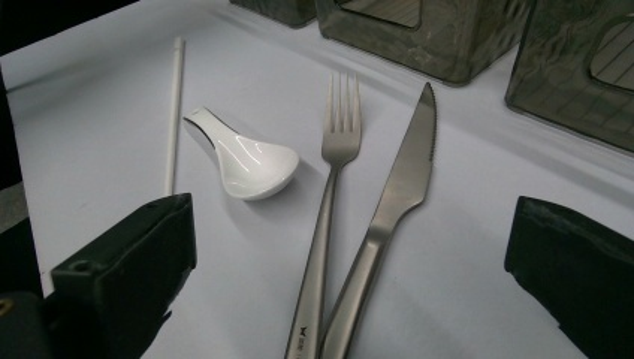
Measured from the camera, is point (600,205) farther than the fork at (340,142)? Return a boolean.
false
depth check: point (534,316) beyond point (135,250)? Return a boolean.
true
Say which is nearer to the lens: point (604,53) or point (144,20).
point (604,53)
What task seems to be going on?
Sorting utensils, perhaps into bins
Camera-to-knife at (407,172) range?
~6.8 in
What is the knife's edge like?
The knife has a serrated edge near its tip.
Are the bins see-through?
Yes, the dark bins at the back are see-through.
